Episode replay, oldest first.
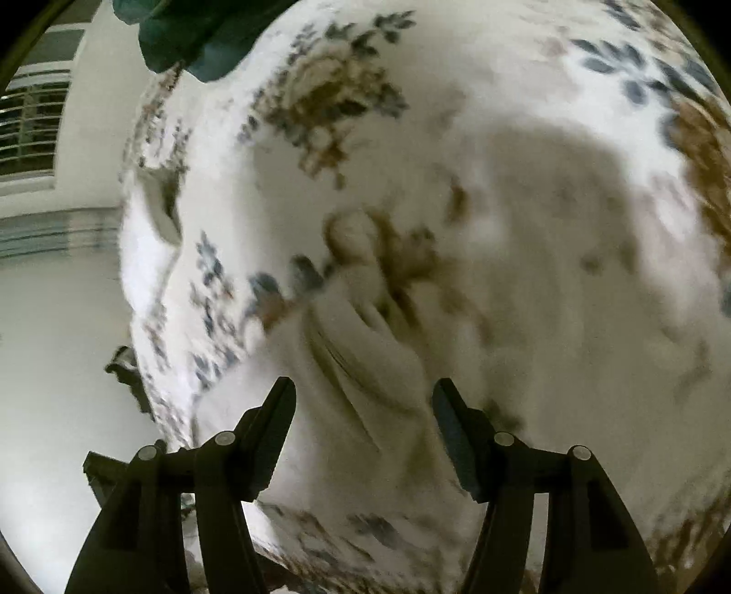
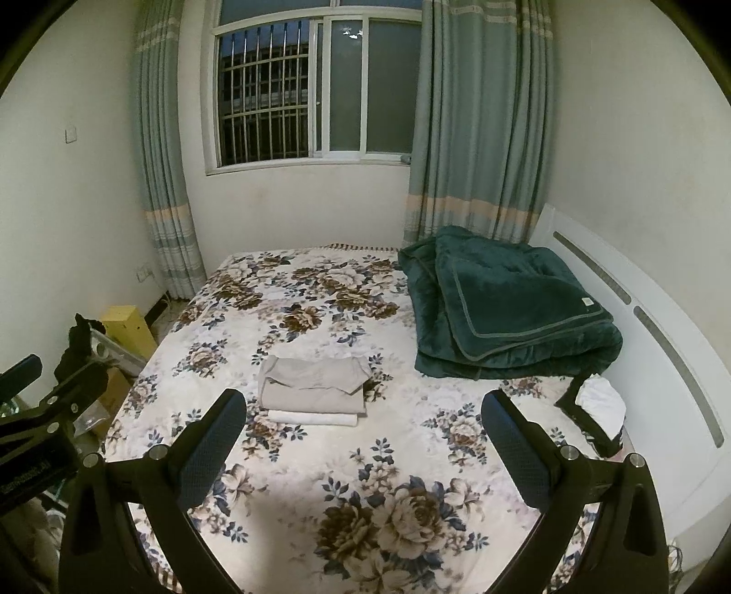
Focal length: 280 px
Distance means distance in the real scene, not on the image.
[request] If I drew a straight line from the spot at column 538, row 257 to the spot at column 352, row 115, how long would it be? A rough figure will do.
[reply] ~1365 millimeters
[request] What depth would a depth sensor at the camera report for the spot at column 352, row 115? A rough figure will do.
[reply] ~1469 millimeters
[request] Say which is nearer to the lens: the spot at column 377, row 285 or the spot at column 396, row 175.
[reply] the spot at column 377, row 285
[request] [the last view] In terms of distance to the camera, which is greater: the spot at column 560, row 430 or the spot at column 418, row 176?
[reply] the spot at column 418, row 176
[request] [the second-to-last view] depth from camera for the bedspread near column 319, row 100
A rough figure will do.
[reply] ~218 millimeters
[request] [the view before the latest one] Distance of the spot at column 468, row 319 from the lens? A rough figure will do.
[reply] ~165 millimeters
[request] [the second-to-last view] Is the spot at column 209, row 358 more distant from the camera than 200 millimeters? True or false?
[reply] true
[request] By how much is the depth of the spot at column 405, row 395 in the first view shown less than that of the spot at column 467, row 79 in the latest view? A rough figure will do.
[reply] 915 millimeters
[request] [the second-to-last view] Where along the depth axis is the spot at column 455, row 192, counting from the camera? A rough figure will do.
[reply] ~163 millimeters
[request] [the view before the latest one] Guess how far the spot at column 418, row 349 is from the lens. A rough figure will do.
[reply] ~186 millimeters
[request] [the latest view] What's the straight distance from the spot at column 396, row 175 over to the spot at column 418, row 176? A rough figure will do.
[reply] ~159 millimeters
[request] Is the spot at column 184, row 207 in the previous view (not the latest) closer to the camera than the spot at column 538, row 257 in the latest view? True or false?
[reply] true
